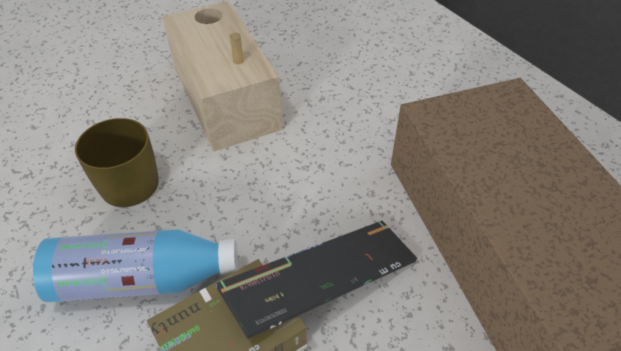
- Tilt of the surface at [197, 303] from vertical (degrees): 90
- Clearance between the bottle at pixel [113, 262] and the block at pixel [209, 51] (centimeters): 13
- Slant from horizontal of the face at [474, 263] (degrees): 90
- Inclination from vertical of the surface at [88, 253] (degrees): 81
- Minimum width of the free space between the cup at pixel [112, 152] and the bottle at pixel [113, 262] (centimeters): 5
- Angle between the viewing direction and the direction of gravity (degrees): 41
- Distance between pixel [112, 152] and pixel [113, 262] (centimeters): 16
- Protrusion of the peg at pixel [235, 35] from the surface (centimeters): 3
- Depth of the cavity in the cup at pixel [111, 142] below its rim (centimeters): 6
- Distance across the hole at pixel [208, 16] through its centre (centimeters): 3
